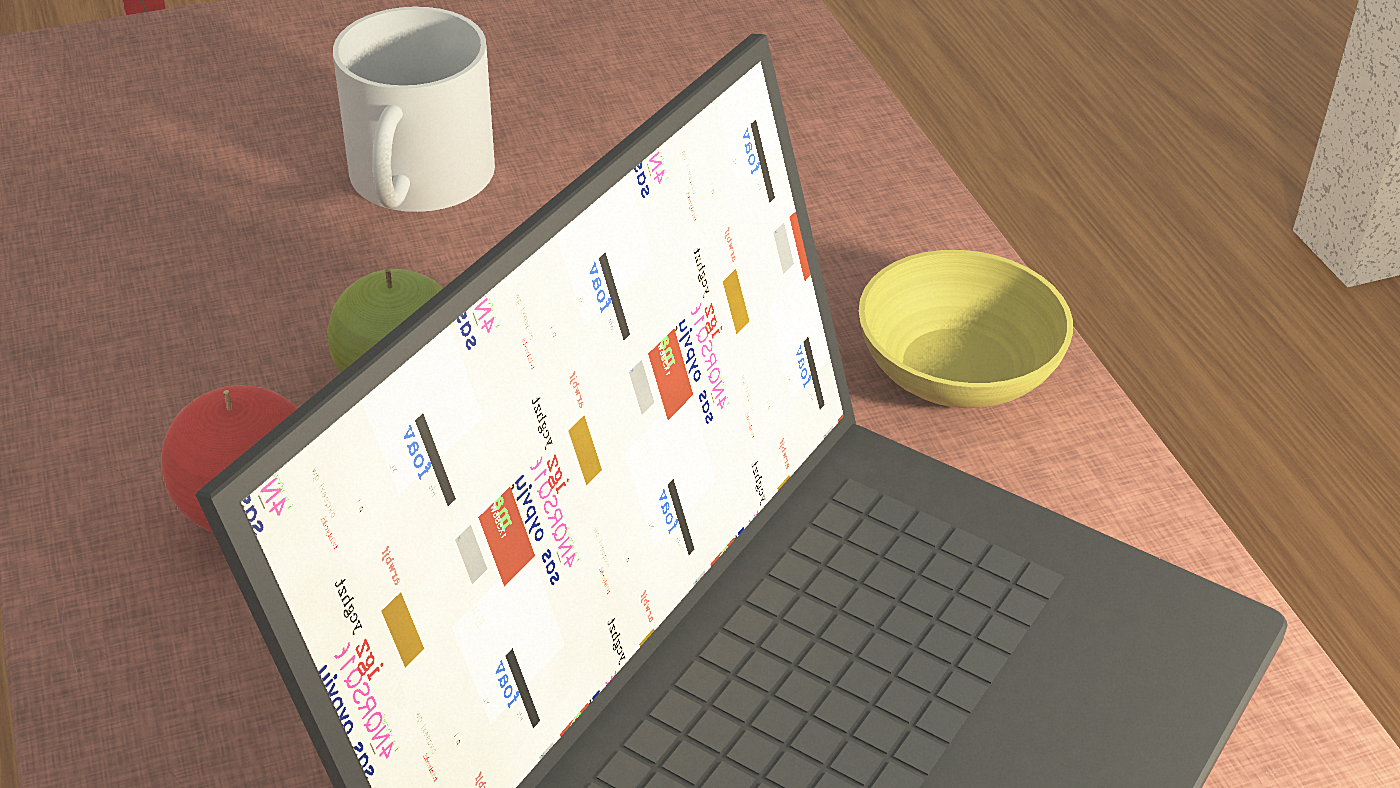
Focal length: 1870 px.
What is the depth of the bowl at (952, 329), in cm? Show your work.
Real size: about 10.6 cm
Edge pixels: (861, 329), (1072, 329)
Size in the image = 1072 - 861 = 211 px
Depth = focal length * real size / size in the image = 1870 * 10.6 / 211 = 93.9 cm
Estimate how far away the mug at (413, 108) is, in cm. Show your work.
Real size: about 8.1 cm
Edge pixels: (341, 114), (489, 103)
Size in the image = sqrt((489 - 341)^2 + (114 - 103)^2) = 148 px
Depth = focal length * real size / size in the image = 1870 * 8.1 / 148 = 102.3 cm
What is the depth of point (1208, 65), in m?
2.668
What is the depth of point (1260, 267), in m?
2.327
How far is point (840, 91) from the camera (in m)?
1.154
